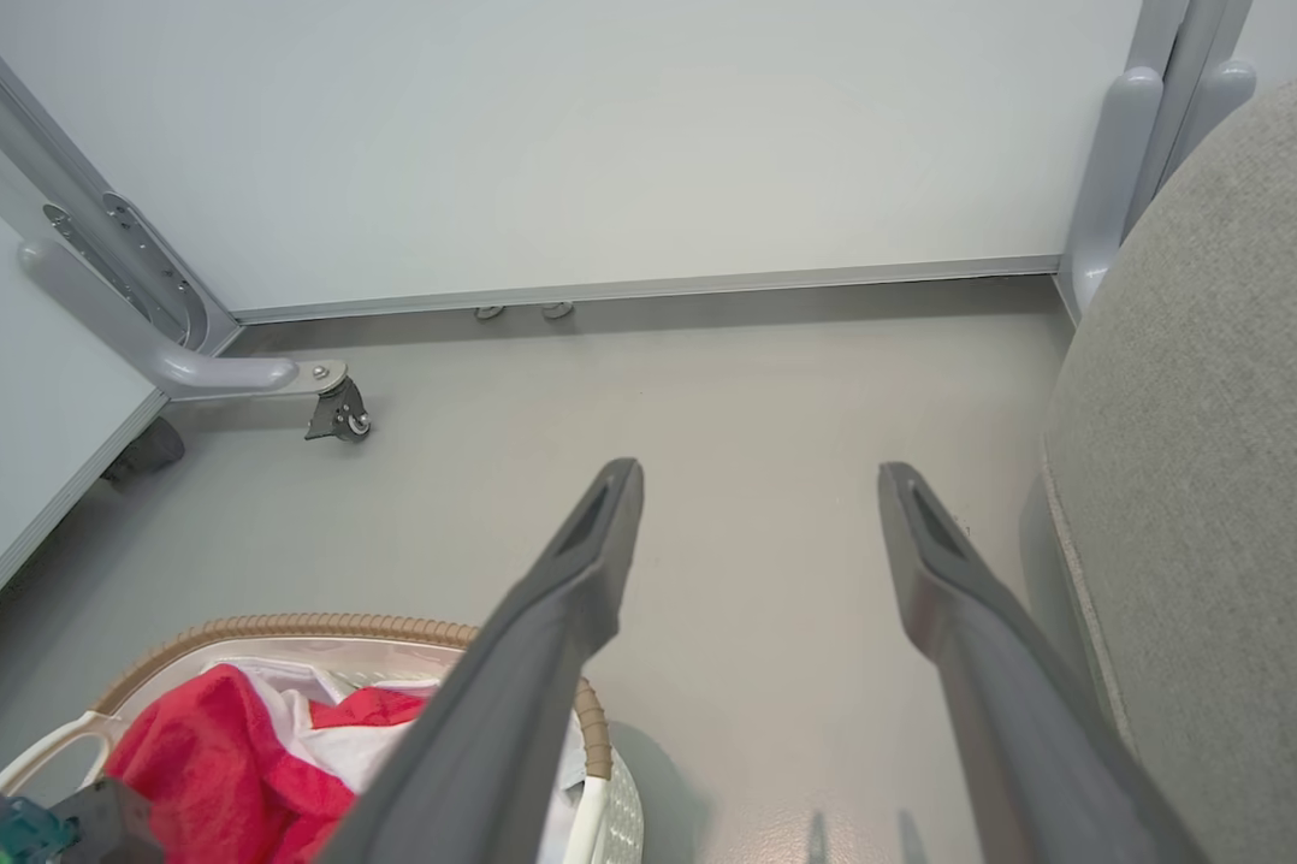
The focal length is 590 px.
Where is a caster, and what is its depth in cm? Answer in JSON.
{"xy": [339, 420], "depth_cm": 58.8}
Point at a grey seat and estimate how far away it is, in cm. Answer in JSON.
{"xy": [1275, 441], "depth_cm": 17.0}
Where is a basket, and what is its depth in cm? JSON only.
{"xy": [372, 649], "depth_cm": 31.5}
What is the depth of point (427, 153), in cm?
52.5
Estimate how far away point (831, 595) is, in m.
0.434
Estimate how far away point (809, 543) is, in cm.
46.6
